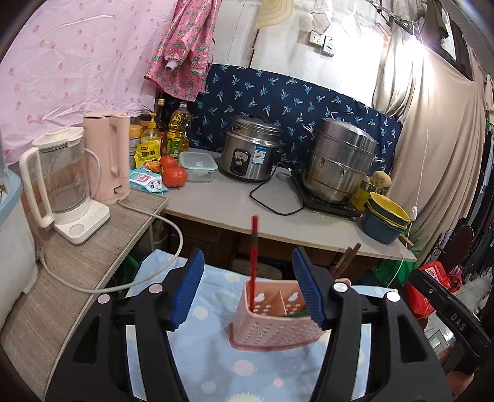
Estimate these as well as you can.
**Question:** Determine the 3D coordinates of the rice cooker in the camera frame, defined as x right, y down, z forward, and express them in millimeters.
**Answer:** (19, -182, 748)

